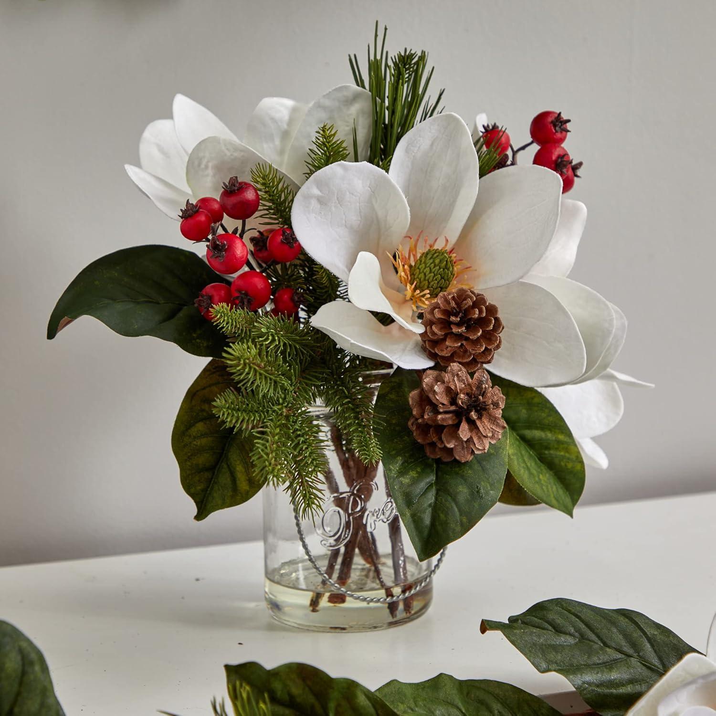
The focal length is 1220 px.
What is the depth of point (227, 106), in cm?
76.7
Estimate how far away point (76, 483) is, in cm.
79.0
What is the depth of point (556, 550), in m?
0.772
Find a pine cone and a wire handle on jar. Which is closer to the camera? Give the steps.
Pine cone: at (456, 413), depth ≈ 55.8 cm
Wire handle on jar: at (363, 597), depth ≈ 64.1 cm
Compare the depths: 55.8 < 64.1
Answer: pine cone
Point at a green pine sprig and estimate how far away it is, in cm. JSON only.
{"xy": [394, 95], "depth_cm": 61.1}
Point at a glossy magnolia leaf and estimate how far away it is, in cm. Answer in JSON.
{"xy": [431, 479], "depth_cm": 56.8}
